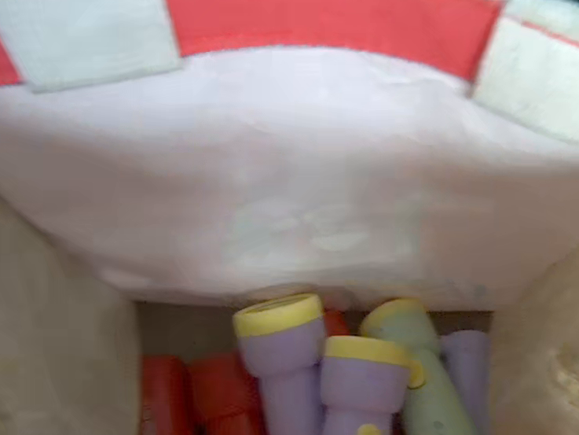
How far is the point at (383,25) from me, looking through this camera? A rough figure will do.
0.16 m
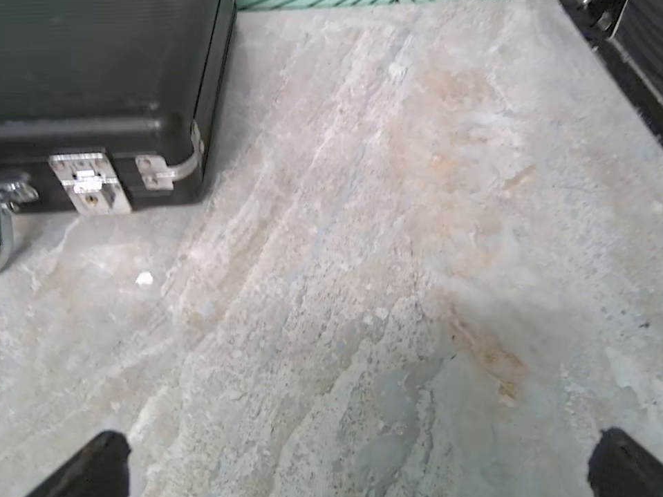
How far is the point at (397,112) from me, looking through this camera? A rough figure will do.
0.32 m
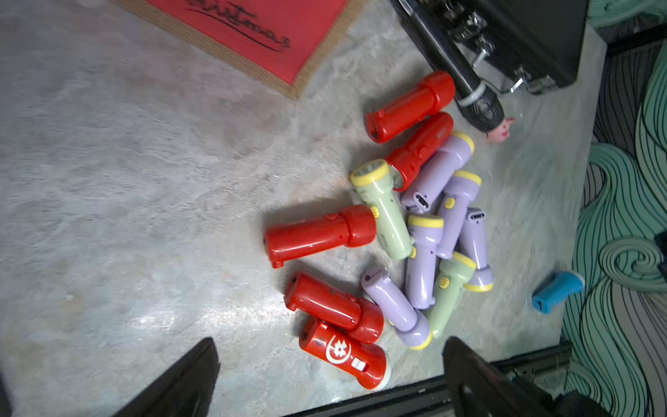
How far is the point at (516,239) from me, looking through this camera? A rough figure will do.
0.47 m
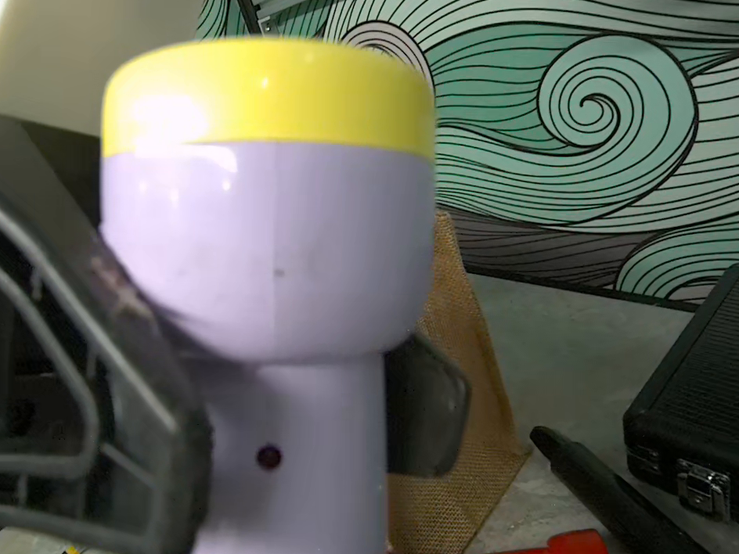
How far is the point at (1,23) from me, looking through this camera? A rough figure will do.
0.09 m
